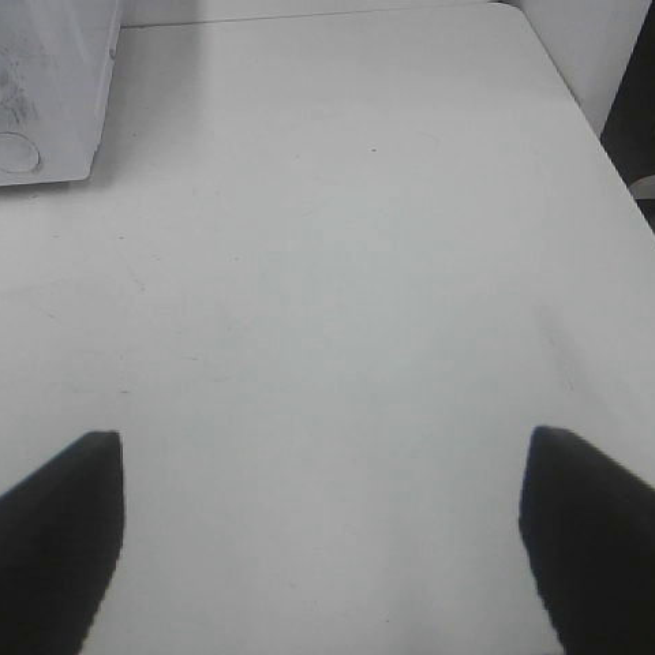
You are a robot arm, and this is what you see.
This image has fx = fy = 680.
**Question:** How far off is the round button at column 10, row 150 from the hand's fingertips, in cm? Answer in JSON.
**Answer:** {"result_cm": 43.8}

